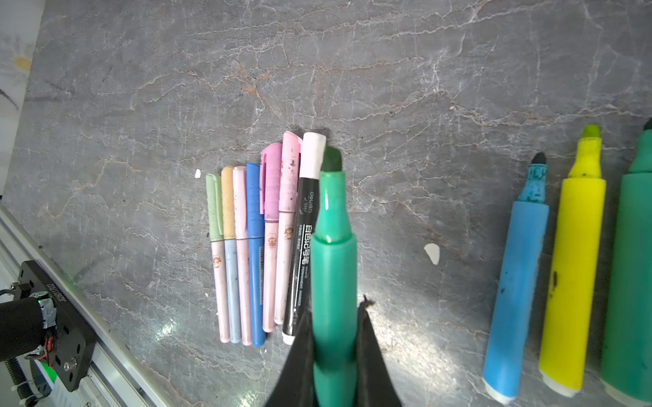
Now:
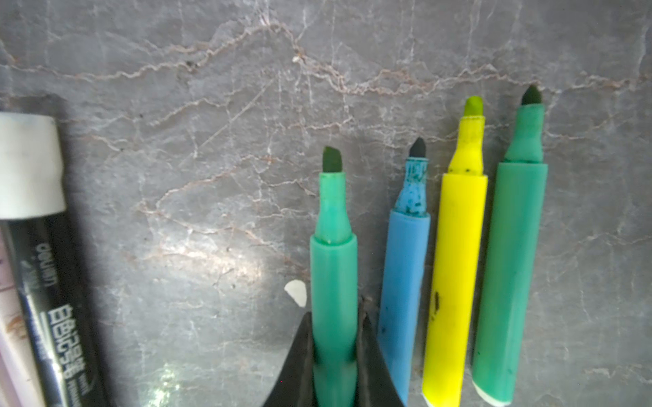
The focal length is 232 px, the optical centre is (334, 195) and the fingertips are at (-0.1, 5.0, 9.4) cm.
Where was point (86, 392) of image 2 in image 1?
[305, 277]
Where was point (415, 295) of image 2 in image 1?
[533, 264]
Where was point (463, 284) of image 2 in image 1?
[583, 262]
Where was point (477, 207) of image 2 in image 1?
[596, 201]
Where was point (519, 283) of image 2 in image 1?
[649, 275]
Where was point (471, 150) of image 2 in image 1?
[588, 161]
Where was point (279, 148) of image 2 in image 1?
[434, 156]
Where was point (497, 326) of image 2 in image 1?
[627, 317]
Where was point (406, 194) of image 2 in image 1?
[528, 188]
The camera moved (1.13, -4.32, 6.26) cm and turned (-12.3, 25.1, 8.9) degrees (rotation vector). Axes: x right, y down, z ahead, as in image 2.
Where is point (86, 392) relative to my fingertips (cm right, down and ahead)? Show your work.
Match in image 1: (305, 277)
Lens distortion: small
Corrected for the turn = (305, 277) rotated by (12.3, -25.1, -8.9) degrees = (205, 244)
Parallax in y = 244 - 392 = -148 px
Pixels from centre = 244 - 195 = 49 px
Depth = (focal length · move down - pixels from centre · move ahead) / parallax = (232 · (-4.32) - 49 · 6.26) / (-148) = (-1002.24 - 306.74) / (-148) = -1308.98 / (-148) = 8.8 cm
Right of the camera ≈ -9.4 cm
Down from the camera ≈ 7.1 cm
From the fingertips = (right, down, depth) - fingertips = (-9.4, 7.1, 8.8) - (-0.1, 5.0, 9.4) = (-9.3, 2.1, -0.6) cm
If I closed now, would that point be between the fingertips? no
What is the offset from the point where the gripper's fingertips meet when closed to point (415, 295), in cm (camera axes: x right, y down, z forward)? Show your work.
Match in image 1: (533, 264)
Lens distortion: small
Corrected for the turn = (533, 264) rotated by (12.3, -25.1, -8.9) degrees = (399, 186)
Parallax in y = 186 - 295 = -109 px
Pixels from centre = 186 - 195 = -9 px
Depth = (focal length · move down - pixels from centre · move ahead) / parallax = (232 · (-4.32) - (-9) · 6.26) / (-109) = (-1002.24 - (-56.34)) / (-109) = -945.9 / (-109) = 8.7 cm
Right of the camera ≈ 3.0 cm
Down from the camera ≈ 3.5 cm
From the fingertips = (right, down, depth) - fingertips = (3.0, 3.5, 8.7) - (-0.1, 5.0, 9.4) = (3.1, -1.5, -0.7) cm
If I closed now, would that point be between the fingertips? maybe
